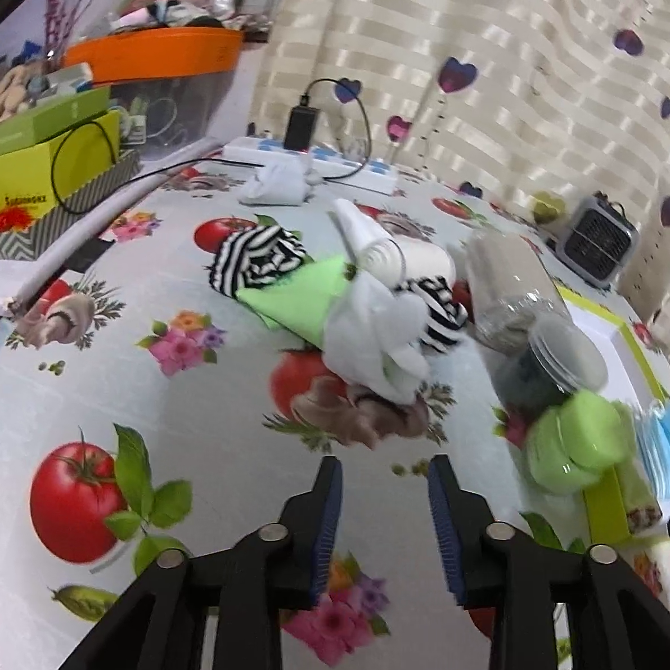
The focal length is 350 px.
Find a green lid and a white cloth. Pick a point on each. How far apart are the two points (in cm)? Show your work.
Green lid: pixel (594, 435), depth: about 17.0 cm
White cloth: pixel (372, 331), depth: about 17.2 cm
Gap in the image plane: about 13.8 cm
Depth gap = 17.2 - 17.0 = 0.2 cm
Straight-line distance = sqrt(gap in the image plane^2 + depth gap^2) = sqrt(13.8^2 + 0.2^2) = 13.8 cm
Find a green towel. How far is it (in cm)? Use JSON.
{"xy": [297, 302], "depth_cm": 22.8}
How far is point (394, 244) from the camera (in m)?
0.239
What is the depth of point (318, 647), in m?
0.118
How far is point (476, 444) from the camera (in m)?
0.217
